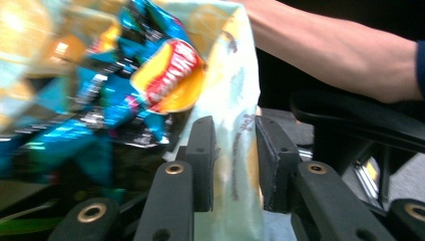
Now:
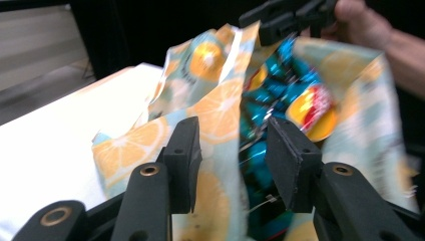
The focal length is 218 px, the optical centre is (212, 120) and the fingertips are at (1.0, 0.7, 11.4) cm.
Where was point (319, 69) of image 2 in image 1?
[181, 21]
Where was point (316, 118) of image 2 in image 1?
[169, 82]
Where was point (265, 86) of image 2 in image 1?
[117, 46]
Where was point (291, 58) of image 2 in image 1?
[146, 10]
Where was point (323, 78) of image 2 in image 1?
[186, 32]
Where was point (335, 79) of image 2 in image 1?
[198, 34]
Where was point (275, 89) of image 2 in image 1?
[127, 49]
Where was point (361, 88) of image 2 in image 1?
[226, 47]
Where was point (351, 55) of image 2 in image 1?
[211, 5]
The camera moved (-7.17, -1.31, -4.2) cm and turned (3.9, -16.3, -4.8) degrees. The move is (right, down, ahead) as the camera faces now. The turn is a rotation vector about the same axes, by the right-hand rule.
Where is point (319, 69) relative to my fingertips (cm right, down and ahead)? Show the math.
Match in image 1: (181, 21)
Lens distortion: small
Without the rotation = (181, 21) rotated by (-3.9, 16.3, 4.8) degrees = (251, 38)
Parallax in x = 251 − 319 = -68 px
Pixels from centre = 251 − 212 = 39 px
Depth = (focal length × move right − pixels from centre × move ahead) ÷ parallax = (218 × (-7.17) − 39 × (-4.2)) ÷ (-68) = (-1563.06 − (-163.8)) ÷ (-68) = -1399.26 ÷ (-68) = 20.6 cm
Right of the camera = (x − centre x) × depth ÷ focal length = (319 − 212) × 20.6 ÷ 218 = 10.1 cm
Down from the camera = (y − centre y) × depth ÷ focal length = (69 − 120) × 20.6 ÷ 218 = -4.8 cm
From the fingertips = (right, down, depth) − fingertips = (10.1, -4.8, 20.6) − (1.0, 0.7, 11.4) = (9.1, -5.5, 9.2) cm
Between the fingers? no
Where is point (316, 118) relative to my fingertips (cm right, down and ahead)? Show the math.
Match in image 1: (169, 82)
Lens distortion: small
Without the rotation = (169, 82) rotated by (-3.9, 16.3, 4.8) degrees = (234, 97)
Parallax in x = 234 − 316 = -82 px
Pixels from centre = 234 − 212 = 22 px
Depth = (focal length × move right − pixels from centre × move ahead) ÷ parallax = (218 × (-7.17) − 22 × (-4.2)) ÷ (-82) = (-1563.06 − (-92.4)) ÷ (-82) = -1470.66 ÷ (-82) = 17.9 cm
Right of the camera = (x − centre x) × depth ÷ focal length = (316 − 212) × 17.9 ÷ 218 = 8.5 cm
Down from the camera = (y − centre y) × depth ÷ focal length = (118 − 120) × 17.9 ÷ 218 = -0.2 cm
From the fingertips = (right, down, depth) − fingertips = (8.5, -0.2, 17.9) − (1.0, 0.7, 11.4) = (7.5, -0.9, 6.5) cm
Between the fingers? no
